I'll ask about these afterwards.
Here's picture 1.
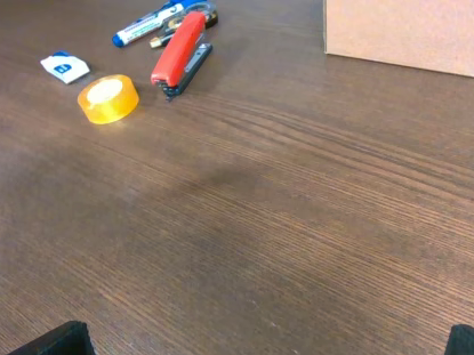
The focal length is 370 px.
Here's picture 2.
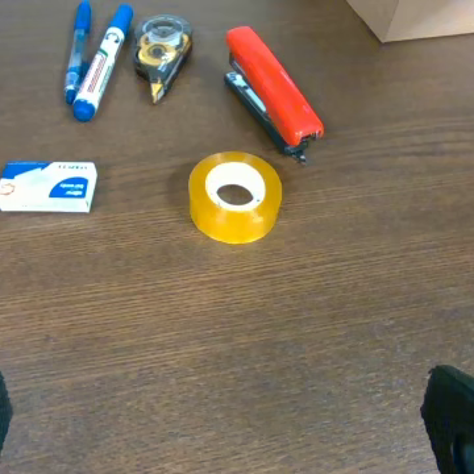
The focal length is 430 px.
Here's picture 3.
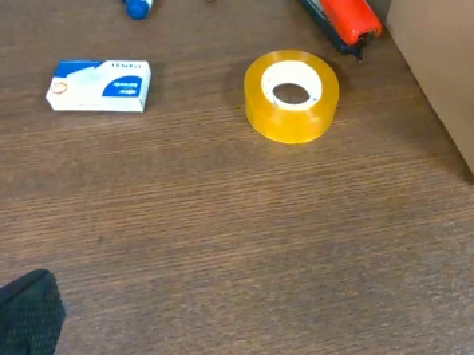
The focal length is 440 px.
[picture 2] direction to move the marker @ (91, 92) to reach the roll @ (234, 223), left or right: right
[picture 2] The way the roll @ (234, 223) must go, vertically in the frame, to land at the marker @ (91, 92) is up.
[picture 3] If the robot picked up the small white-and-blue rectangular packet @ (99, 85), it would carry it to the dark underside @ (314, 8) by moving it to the right in the frame.
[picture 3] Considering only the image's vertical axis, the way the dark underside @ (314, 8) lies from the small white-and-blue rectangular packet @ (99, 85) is up.
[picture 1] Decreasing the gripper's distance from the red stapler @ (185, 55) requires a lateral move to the left.
